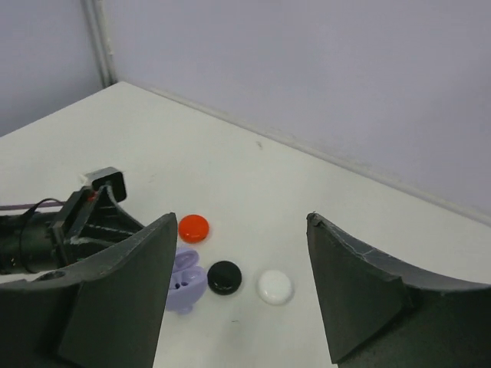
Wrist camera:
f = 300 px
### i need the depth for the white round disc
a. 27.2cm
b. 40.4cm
b

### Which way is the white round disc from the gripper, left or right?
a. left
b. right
b

